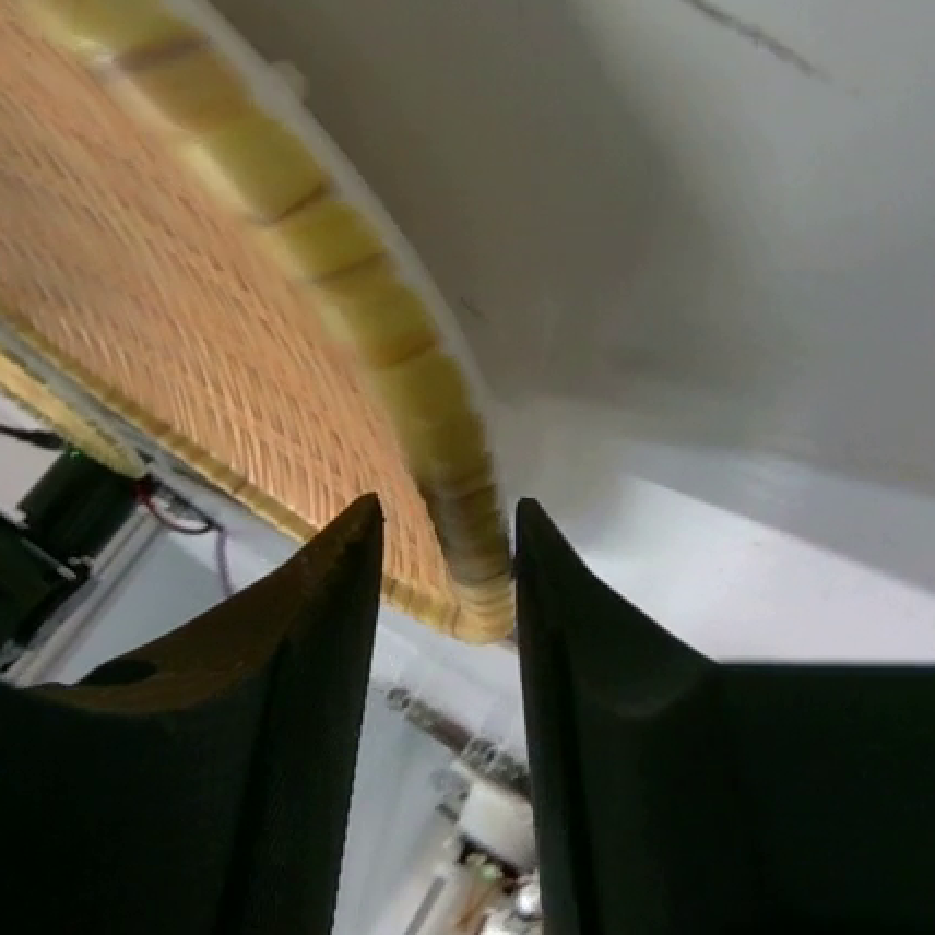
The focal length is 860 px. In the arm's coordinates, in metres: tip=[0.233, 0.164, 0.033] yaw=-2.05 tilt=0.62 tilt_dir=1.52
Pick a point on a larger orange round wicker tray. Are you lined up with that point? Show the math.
Larger orange round wicker tray: pixel (12, 81)
Spot straight below the gripper: (518, 413)
Offset right in the picture ≈ -0.095 m
Offset up in the picture ≈ 0.039 m
Picture right, in the arm's axes = (cos(yaw), sin(yaw)) = (cos(-2.05), sin(-2.05)) = (-0.461, -0.887)
Picture up, in the arm's axes = (-sin(yaw), cos(yaw)) = (0.887, -0.461)
Move = offset right · picture right + offset up · picture up = -0.095 · (-0.461, -0.887) + 0.039 · (0.887, -0.461) = (0.078, 0.066) m
New position = tip + move = (0.233, 0.164) + (0.078, 0.066) = (0.311, 0.230) m
Length of the move = √(0.078² + 0.066²) = 0.102 m
Lined up (within 0.02 m)? 0.102 ≥ 0.02, so no
